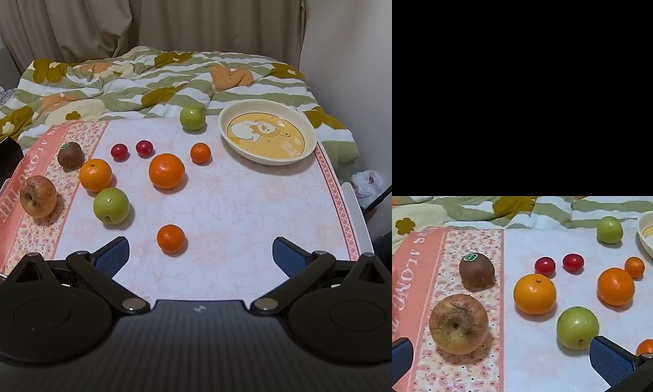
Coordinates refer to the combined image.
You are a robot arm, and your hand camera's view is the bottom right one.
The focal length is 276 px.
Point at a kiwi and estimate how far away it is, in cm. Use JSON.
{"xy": [476, 271], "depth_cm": 40.4}
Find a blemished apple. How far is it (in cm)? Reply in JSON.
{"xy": [459, 324], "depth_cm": 30.6}
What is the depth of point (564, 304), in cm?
39.6
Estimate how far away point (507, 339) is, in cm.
35.4
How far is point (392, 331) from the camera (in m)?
0.35
